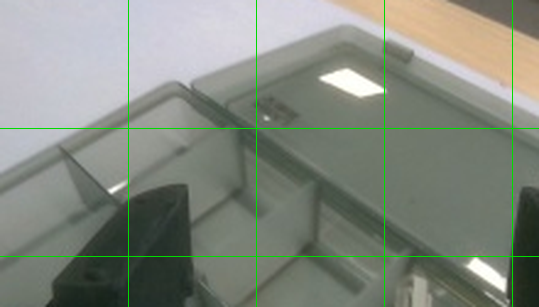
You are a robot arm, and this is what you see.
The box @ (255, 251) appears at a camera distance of 0.210 m.
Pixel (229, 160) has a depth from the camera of 0.249 m.
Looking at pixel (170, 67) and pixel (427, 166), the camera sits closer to pixel (427, 166).
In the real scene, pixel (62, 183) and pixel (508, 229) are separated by 0.205 m, point to point.
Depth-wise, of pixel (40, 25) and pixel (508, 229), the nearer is pixel (508, 229).
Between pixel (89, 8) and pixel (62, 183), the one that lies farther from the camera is pixel (89, 8).
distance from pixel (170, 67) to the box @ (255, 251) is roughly 0.174 m
